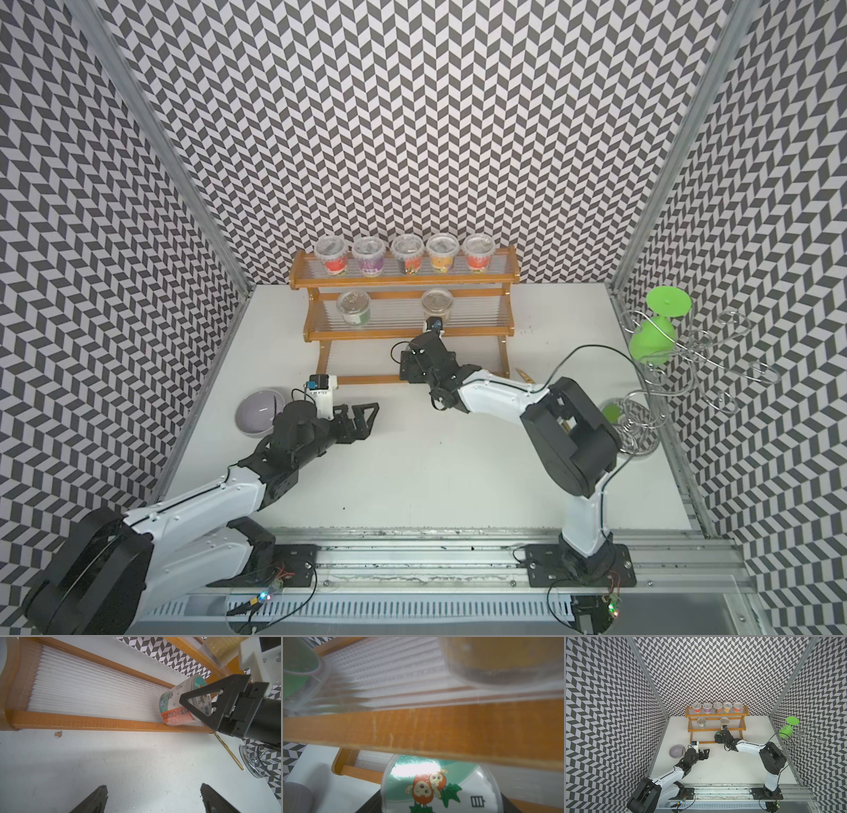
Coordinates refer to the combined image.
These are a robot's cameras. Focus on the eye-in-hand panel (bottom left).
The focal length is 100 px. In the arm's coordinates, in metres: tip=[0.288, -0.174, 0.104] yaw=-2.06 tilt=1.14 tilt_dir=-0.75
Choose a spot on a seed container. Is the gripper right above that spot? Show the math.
Seed container: at (174, 704)
Where the gripper would land: (120, 792)
Error right in the image: about 0.067 m
Error up in the image: about 0.143 m
Image right, in the arm's axes = (cos(yaw), sin(yaw)) = (cos(-2.06), sin(-2.06)) = (-0.470, -0.883)
Image up, in the arm's axes = (-sin(yaw), cos(yaw)) = (0.883, -0.470)
Move = error right * image right + error up * image up = 0.067 * (-0.470, -0.883) + 0.143 * (0.883, -0.470) = (0.095, -0.126) m
New position = tip + move = (0.288, -0.174) + (0.095, -0.126) = (0.383, -0.300) m
Length of the move = sqrt(0.095^2 + (-0.126)^2) = 0.158 m
Lined up (within 0.02 m)? 0.158 >= 0.02, so no
